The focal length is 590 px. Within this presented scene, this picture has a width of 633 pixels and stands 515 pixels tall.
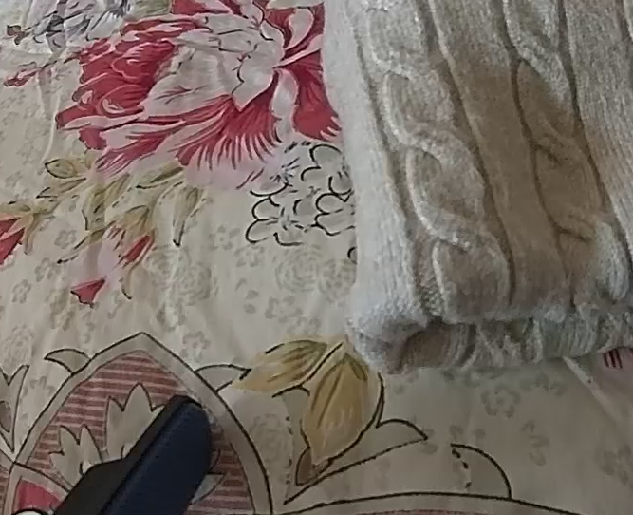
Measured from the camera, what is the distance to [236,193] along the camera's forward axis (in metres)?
0.162

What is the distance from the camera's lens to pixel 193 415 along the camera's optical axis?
11.4 centimetres

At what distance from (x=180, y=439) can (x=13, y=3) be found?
28.9cm

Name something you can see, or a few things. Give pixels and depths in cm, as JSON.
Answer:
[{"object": "flowered duvet", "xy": [79, 286], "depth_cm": 15.5}]

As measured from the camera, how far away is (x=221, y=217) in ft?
0.518

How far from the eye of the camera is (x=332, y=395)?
0.123 meters

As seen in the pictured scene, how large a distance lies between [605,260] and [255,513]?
0.084 meters

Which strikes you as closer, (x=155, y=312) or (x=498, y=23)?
(x=498, y=23)

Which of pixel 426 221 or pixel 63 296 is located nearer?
pixel 426 221

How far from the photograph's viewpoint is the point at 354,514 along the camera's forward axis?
10.6cm

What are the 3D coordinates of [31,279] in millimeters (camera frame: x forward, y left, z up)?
(161, 87, -7)

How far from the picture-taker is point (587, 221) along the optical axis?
98mm

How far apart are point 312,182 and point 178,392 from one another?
6.6 cm

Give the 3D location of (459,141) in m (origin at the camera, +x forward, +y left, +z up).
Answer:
(0.102, -0.025, 0.021)

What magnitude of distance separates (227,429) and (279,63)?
126 mm

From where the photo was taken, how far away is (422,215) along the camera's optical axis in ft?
0.316

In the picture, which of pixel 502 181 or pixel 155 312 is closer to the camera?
pixel 502 181

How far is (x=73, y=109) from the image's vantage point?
206mm
